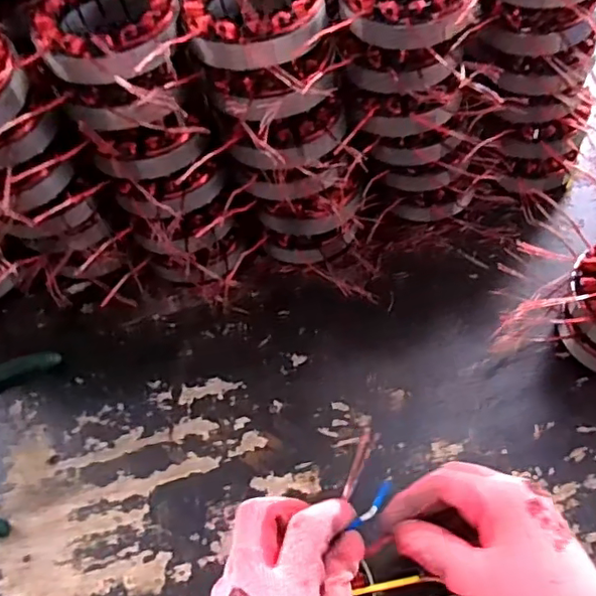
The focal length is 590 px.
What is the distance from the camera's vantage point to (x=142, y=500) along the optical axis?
398mm

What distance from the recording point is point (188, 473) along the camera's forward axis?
40.4cm

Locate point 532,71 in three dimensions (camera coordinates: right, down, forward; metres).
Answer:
(0.166, -0.155, 0.413)

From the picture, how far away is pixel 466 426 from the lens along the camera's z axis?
0.396 m

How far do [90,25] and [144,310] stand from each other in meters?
0.200

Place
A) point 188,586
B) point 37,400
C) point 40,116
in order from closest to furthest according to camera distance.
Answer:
point 188,586, point 40,116, point 37,400

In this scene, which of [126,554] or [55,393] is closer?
[126,554]

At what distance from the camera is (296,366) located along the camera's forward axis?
44.2cm

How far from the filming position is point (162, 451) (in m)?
0.417

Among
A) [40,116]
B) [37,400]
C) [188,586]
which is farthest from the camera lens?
[37,400]

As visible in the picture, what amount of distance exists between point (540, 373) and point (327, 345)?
0.524 feet

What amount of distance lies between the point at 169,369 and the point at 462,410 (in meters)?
0.220

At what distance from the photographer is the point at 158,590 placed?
0.360 m

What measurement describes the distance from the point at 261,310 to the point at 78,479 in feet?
0.585

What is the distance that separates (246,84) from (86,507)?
295 mm

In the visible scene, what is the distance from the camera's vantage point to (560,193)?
1.634ft

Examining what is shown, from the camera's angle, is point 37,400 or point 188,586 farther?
point 37,400

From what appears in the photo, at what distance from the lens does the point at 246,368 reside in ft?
1.470

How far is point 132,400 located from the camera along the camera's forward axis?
44.6 centimetres

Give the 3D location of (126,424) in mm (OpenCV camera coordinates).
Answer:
(-120, 94, 434)

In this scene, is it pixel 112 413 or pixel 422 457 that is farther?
pixel 112 413

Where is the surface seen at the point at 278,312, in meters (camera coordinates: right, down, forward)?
(-0.013, 0.015, 0.475)

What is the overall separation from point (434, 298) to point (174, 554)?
0.864 feet
